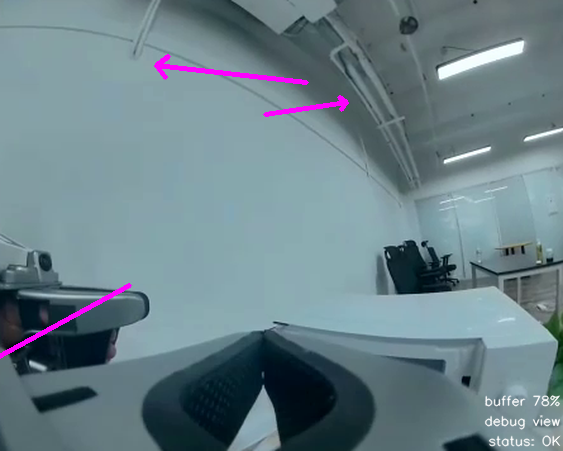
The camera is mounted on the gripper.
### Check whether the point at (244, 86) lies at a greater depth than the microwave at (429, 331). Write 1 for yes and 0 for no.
1

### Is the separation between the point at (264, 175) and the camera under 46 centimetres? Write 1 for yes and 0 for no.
0

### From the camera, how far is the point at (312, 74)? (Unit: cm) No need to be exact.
199 centimetres.

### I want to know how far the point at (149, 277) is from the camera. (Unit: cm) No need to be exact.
47 centimetres.

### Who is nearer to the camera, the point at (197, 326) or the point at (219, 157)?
The point at (197, 326).

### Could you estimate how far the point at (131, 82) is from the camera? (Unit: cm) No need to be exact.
51 centimetres.

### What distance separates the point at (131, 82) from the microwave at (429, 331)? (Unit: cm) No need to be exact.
109 centimetres.

